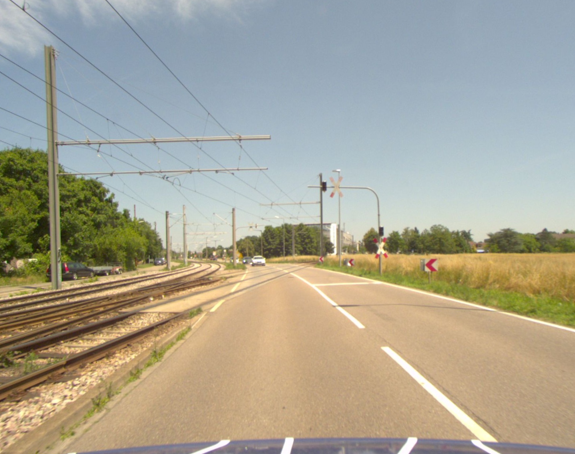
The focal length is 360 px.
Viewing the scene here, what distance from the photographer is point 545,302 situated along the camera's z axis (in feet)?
31.6

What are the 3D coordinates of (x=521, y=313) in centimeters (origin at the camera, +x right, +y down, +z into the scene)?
(553, 205, 841)

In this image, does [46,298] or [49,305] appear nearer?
[49,305]

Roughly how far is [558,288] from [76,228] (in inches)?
1449

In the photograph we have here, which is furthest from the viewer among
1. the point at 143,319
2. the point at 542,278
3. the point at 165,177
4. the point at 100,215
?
the point at 100,215

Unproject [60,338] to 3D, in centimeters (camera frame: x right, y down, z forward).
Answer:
(-519, 256, 820)

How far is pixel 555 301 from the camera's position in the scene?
942 cm

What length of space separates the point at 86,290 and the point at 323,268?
68.4ft

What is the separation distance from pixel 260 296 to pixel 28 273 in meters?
22.2

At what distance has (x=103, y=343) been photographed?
7635 mm

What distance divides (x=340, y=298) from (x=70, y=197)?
34.6 m

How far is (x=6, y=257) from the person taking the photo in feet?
83.9

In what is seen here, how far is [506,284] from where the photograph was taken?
11.9 m

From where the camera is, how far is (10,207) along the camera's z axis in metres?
31.0

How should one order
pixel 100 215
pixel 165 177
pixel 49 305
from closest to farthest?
pixel 49 305 < pixel 165 177 < pixel 100 215

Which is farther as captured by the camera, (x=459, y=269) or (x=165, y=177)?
(x=165, y=177)

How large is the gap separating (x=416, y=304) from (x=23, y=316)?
1137cm

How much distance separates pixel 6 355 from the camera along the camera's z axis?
6.60m

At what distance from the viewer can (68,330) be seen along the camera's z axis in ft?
28.1

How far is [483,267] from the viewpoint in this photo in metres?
12.5

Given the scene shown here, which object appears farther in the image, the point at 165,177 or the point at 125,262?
the point at 125,262

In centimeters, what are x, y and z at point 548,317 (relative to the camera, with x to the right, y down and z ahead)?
(570, 197, 773)

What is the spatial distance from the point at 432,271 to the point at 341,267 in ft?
53.5
